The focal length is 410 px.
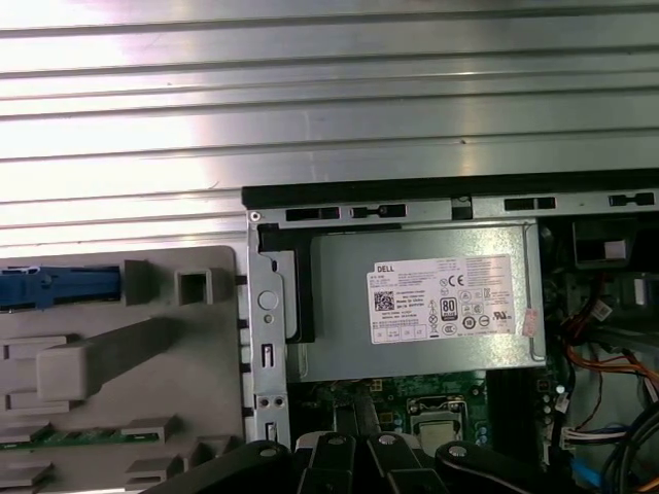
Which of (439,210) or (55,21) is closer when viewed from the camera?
(439,210)

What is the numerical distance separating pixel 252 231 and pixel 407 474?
138 millimetres

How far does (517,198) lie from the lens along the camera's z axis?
0.208 m

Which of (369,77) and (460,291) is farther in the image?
(369,77)

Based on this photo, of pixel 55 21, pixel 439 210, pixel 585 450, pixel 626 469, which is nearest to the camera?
pixel 439 210

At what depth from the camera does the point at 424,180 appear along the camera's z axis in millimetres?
208

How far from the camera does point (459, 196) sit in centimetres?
20.7

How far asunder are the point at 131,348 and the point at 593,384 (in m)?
0.379

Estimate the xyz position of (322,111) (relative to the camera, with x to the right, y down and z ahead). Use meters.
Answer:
(-0.007, -0.131, 0.378)

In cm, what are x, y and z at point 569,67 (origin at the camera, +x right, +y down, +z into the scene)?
(22.9, -17.7, 38.5)

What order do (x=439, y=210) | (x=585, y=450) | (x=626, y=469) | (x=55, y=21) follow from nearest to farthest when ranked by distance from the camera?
(x=439, y=210)
(x=626, y=469)
(x=585, y=450)
(x=55, y=21)

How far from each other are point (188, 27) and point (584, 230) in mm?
371

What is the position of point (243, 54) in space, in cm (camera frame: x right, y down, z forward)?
(-8.1, -18.5, 37.8)

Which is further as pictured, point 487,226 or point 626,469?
point 626,469

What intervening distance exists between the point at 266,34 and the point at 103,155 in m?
0.189

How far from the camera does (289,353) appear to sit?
0.211 m

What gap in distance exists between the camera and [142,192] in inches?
14.63

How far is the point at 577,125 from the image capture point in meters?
0.383

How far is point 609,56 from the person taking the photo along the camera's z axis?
38.6cm

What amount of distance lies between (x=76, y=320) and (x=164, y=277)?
0.086 m

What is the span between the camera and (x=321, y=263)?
0.213 metres

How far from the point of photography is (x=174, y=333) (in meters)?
0.363

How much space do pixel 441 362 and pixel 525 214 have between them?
0.089 meters
